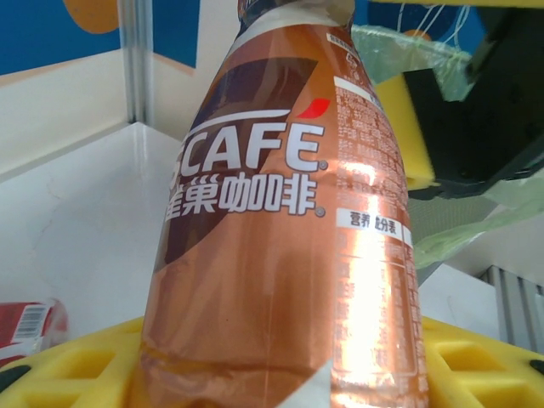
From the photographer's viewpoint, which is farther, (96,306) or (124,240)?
(124,240)

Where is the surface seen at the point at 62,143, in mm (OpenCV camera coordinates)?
(-364, -105, 574)

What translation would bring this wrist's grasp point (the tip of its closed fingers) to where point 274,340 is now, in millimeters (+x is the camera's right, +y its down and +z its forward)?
(-1, -15, -44)

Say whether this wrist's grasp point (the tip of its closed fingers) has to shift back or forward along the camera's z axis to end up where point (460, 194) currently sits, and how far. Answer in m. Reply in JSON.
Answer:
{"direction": "forward", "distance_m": 0.056}

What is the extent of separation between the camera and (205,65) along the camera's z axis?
0.593 metres

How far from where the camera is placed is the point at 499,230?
20.40 inches

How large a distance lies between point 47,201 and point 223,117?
49.6cm

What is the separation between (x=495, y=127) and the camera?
0.130m

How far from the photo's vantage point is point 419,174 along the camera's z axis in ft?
0.471

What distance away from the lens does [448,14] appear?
406 mm

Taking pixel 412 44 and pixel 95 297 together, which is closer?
pixel 95 297

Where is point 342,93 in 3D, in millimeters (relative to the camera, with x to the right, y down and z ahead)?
(14, -22, 68)

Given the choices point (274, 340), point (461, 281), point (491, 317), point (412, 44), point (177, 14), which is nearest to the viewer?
point (274, 340)

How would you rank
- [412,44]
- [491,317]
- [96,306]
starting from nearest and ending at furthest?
[96,306] < [412,44] < [491,317]

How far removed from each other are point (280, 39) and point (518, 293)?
60.5 cm

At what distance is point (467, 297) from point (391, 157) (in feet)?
1.670

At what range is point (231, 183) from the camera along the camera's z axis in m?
0.060

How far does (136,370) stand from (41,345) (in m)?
0.272

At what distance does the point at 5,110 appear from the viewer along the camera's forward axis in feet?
1.534

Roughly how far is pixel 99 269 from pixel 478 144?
1.321 feet

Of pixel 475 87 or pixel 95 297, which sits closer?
pixel 475 87

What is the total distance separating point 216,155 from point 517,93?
115 mm

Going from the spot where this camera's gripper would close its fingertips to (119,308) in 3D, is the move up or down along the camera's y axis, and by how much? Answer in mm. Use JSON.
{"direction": "down", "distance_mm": 80}

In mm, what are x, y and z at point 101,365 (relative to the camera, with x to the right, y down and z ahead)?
(-35, 34, 69)

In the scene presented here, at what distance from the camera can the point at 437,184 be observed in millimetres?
145

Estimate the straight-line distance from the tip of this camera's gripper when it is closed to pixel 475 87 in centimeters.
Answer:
13.1

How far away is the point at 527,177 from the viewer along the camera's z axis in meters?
0.141
